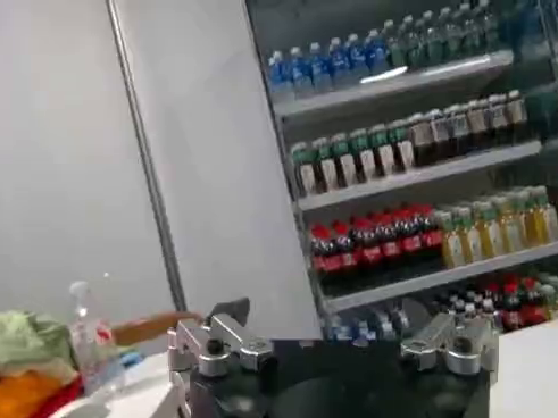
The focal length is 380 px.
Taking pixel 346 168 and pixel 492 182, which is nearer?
pixel 346 168

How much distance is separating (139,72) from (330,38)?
39.94 inches

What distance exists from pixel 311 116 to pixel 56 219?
4.433ft

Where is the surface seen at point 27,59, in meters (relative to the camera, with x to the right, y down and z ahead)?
(-1.219, -0.728, 1.912)

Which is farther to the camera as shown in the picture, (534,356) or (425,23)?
(425,23)

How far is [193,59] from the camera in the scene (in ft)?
6.178

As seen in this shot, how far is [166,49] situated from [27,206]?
101.8cm

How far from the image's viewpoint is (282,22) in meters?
1.435

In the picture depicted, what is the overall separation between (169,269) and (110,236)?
13.02 inches

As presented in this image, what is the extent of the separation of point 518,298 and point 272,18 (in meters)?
1.345

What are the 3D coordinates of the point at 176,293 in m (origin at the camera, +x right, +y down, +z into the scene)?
(-0.491, 0.410, 1.847)

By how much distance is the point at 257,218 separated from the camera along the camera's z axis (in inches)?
72.45

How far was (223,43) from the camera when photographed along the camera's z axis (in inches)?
73.94

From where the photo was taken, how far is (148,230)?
1.870 metres

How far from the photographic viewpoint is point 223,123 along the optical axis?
6.122ft

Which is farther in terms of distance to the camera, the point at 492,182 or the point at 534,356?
the point at 492,182

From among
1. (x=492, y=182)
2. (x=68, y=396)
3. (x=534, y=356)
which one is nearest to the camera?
(x=534, y=356)

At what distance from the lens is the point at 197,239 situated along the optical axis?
1862 millimetres

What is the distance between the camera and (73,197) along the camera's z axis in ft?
6.191

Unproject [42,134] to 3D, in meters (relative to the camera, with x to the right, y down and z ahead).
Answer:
(-1.145, -0.362, 1.899)

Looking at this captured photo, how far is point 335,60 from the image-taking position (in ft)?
4.359

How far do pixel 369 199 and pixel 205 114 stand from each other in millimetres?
906

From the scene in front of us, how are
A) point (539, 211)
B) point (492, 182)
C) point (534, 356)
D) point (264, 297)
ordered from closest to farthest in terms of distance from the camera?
point (534, 356) → point (539, 211) → point (492, 182) → point (264, 297)
